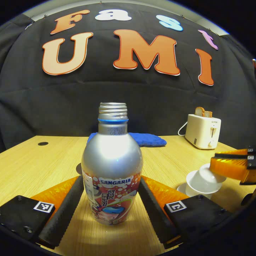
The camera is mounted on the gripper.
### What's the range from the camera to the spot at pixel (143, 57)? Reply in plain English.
17.4 inches or so.

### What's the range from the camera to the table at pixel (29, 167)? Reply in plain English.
Roughly 8.6 inches from the viewpoint.

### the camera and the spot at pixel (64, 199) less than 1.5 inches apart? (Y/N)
N

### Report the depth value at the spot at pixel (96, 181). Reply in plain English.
3.6 inches, roughly.

